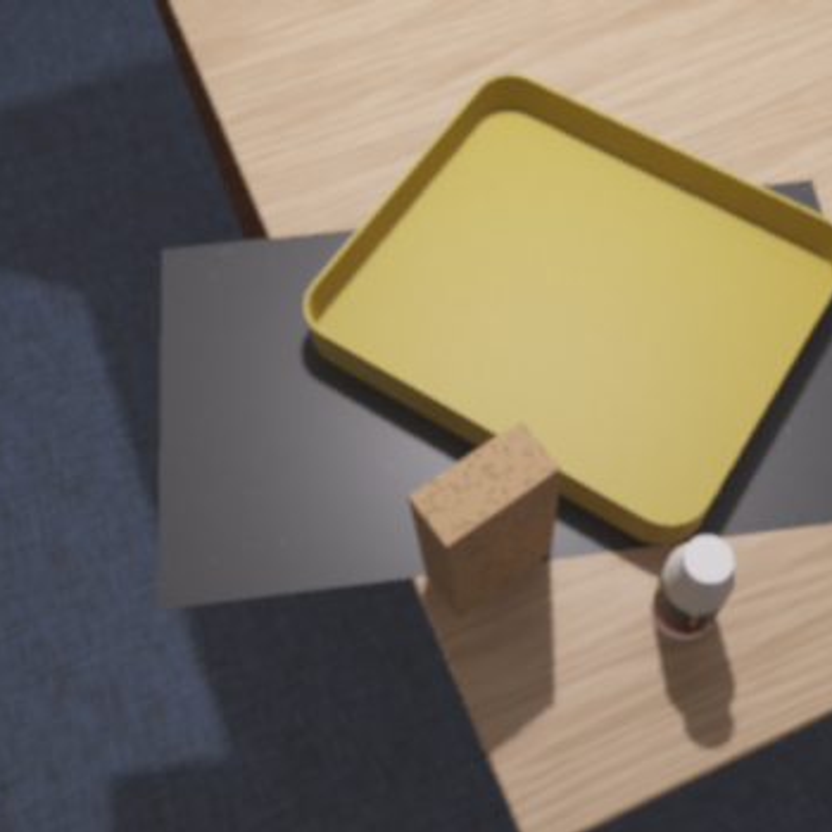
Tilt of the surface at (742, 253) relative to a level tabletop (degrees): 0
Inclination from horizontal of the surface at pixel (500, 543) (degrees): 90
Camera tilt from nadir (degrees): 27
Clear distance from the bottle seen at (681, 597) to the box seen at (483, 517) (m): 0.077
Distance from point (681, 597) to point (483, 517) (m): 0.145
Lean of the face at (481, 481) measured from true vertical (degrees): 90
